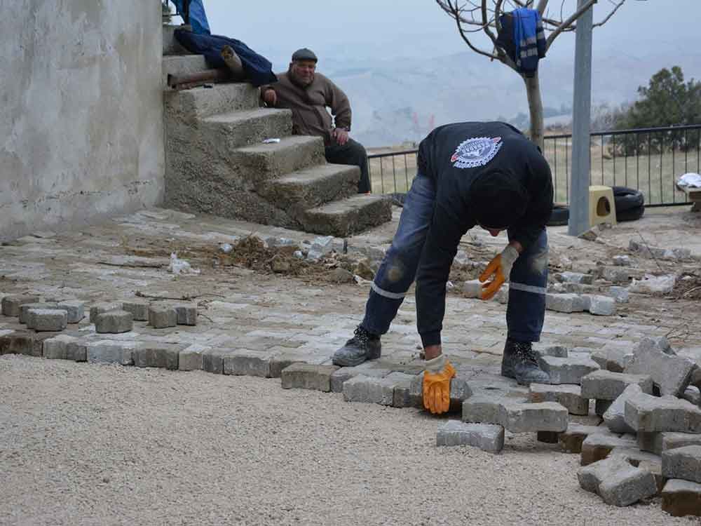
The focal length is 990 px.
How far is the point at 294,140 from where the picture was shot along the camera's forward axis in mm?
10273

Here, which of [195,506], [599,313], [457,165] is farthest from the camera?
[599,313]

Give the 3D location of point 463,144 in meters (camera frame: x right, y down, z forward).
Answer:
(0.52, -0.54, 4.54)

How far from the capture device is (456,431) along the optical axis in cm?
426

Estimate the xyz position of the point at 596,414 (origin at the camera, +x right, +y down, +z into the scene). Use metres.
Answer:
(1.15, 0.70, 4.61)

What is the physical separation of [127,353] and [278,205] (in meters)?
4.23

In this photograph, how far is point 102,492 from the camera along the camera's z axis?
12.4 ft

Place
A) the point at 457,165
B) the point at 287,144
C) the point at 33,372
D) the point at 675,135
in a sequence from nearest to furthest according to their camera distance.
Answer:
1. the point at 457,165
2. the point at 33,372
3. the point at 287,144
4. the point at 675,135

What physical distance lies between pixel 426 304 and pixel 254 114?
235 inches

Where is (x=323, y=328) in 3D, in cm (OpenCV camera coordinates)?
(-17, 41, 622)

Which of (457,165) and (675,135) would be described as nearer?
(457,165)

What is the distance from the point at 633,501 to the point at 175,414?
215 cm

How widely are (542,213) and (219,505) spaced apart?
79.2 inches

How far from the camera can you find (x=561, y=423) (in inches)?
166

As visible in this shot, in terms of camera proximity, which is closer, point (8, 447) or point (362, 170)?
point (8, 447)

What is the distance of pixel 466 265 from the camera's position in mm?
8578

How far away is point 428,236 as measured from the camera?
454 cm

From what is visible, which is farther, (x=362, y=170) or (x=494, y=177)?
(x=362, y=170)

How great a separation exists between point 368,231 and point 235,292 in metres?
2.82

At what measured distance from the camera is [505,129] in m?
4.59

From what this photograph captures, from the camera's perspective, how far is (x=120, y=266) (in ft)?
25.9

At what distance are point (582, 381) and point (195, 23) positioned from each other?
7.60 m

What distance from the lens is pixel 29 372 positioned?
5.38 metres
